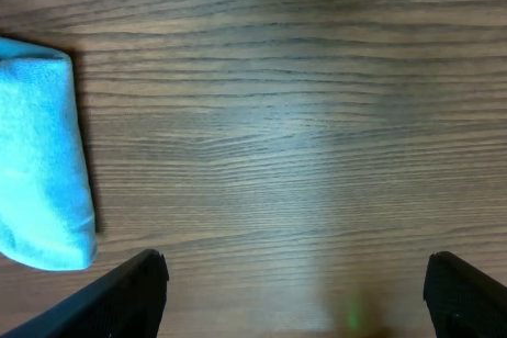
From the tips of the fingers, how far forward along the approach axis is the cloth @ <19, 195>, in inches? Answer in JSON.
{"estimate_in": 3.9}
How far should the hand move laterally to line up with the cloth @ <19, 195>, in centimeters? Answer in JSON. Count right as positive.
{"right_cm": -16.2}
